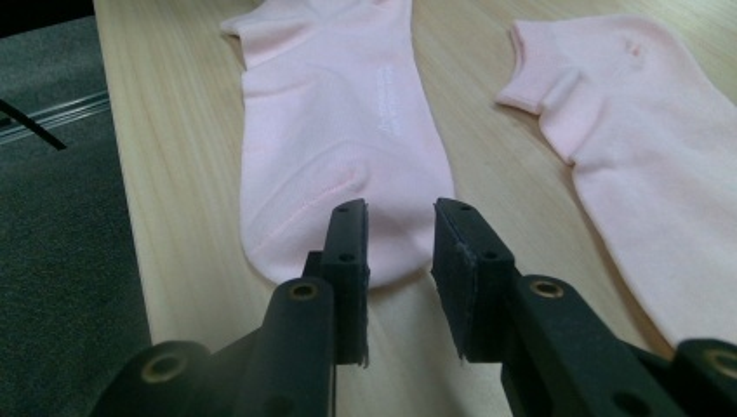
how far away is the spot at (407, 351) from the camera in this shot roughly 4.3 inches
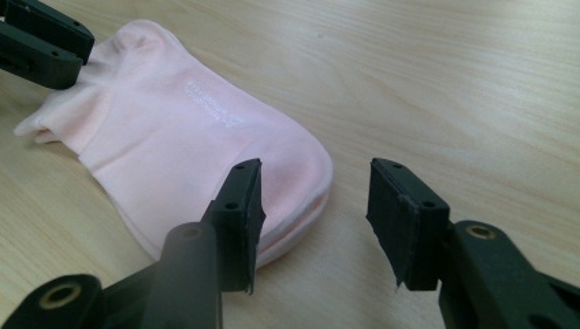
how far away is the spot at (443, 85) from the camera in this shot roughly 6.3 inches
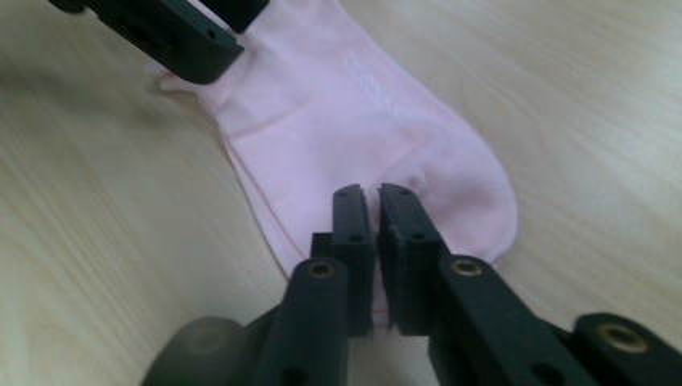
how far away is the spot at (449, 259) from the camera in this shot roughly 2.8 inches
